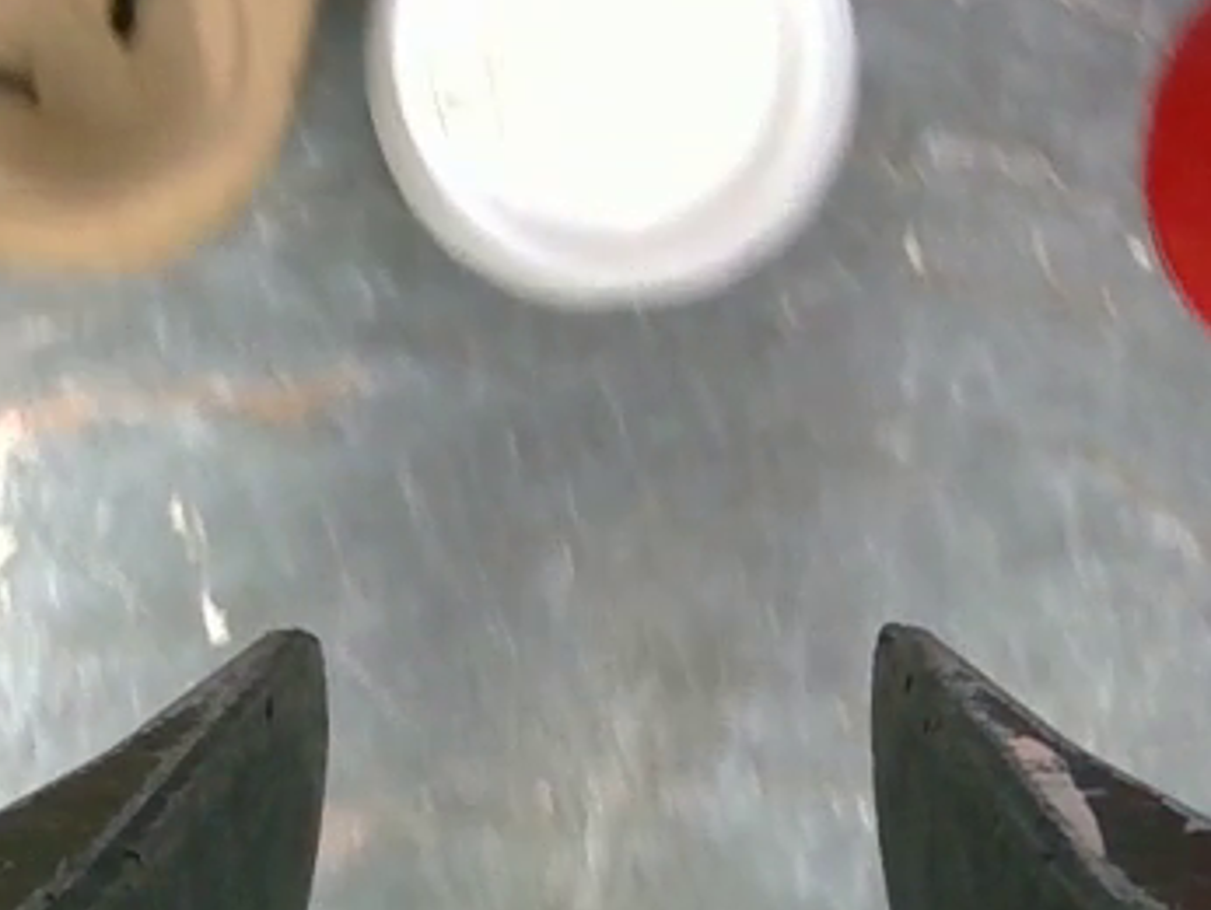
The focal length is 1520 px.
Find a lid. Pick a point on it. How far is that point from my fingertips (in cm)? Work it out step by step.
Where the fingertips would meet: at (592, 664), depth ≈ 14.9 cm
Lid: at (614, 29), depth ≈ 28.6 cm
Forward = object depth − fingertip depth = 28.6 − 14.9 = 13.7 cm
Right of the fingertips ≈ 0.2 cm
Down from the fingertips ≈ -10.3 cm
Distance = √(forward² + right² + down²) = √(13.7² + 0.2² + (-10.3)²) = 17.1 cm
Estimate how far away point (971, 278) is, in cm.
35.7
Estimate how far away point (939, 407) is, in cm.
35.9
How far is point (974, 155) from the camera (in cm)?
35.2
